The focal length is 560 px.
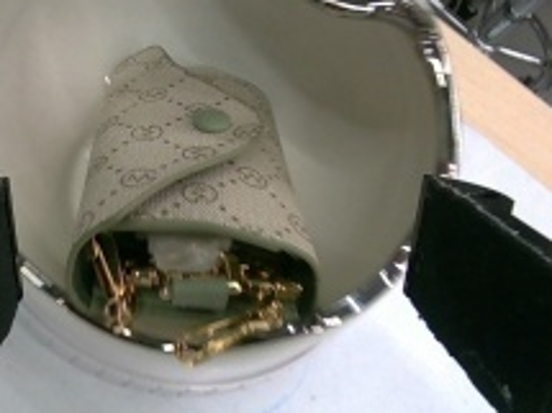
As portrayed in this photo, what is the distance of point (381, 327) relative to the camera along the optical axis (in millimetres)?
242

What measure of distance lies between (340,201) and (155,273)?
0.054 meters

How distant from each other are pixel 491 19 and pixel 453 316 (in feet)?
3.684

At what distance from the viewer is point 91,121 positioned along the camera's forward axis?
0.569ft

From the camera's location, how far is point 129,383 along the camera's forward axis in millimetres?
189

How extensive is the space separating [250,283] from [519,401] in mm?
66

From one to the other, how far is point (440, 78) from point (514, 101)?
238 mm

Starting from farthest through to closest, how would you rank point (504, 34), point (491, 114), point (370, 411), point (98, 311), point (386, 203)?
1. point (504, 34)
2. point (491, 114)
3. point (370, 411)
4. point (386, 203)
5. point (98, 311)

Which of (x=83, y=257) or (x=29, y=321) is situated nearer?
(x=83, y=257)

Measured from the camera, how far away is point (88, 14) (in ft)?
0.535

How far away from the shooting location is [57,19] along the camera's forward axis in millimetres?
157

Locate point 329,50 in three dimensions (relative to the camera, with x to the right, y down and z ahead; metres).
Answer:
(0.013, -0.041, 0.155)

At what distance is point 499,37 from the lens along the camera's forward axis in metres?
1.130

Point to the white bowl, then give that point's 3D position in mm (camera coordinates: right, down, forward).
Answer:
(11, 91), at (-73, -32, 147)

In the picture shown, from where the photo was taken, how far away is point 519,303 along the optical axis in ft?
0.288

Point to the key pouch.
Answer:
[191, 178]

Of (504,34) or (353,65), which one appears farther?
(504,34)

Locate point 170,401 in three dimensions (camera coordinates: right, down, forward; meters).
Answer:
(-0.038, 0.071, 0.195)

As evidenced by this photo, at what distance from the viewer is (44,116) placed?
0.523 ft
